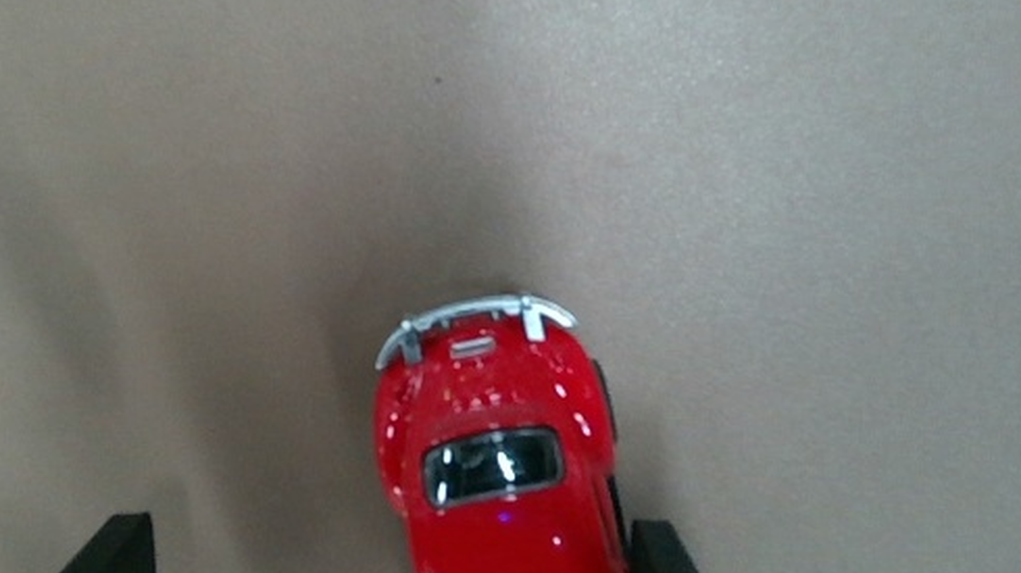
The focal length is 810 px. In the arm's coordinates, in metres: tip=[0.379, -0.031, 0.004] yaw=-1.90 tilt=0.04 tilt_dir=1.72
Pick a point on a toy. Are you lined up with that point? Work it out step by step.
Toy: pixel (509, 559)
Going straight down, the gripper lands at: (401, 534)
Gap right in the image ≈ 0.022 m
Gap up in the image ≈ 0.011 m (measured in the arm's xy plane; from this camera angle, the point appears below the landing spot)
Image right, in the arm's axes = (cos(yaw), sin(yaw)) = (cos(-1.90), sin(-1.90)) = (-0.323, -0.946)
Image up, in the arm's axes = (-sin(yaw), cos(yaw)) = (0.946, -0.323)
Move = gap right × image right + gap up × image up = 0.022 × (-0.323, -0.946) + 0.011 × (0.946, -0.323) = (0.003, -0.024) m
Goal = tip + move = (0.379, -0.031) + (0.003, -0.024) = (0.382, -0.055) m
Length of the move = √(0.003² + (-0.024)²) = 0.024 m
Lined up (within 0.02 m)? 0.024 ≥ 0.02, so no
